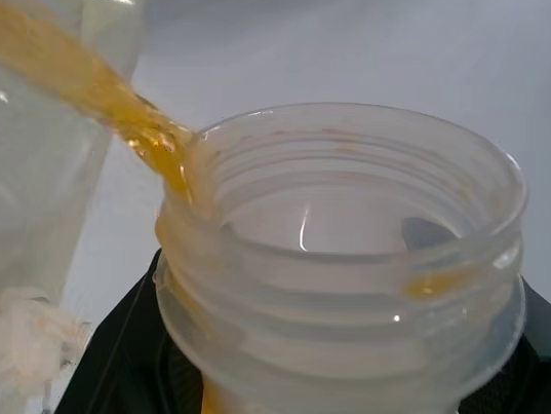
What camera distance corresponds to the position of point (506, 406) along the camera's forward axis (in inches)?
2.59

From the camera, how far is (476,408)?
70 mm

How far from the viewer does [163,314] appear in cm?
7.0

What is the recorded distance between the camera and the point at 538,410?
0.063 m
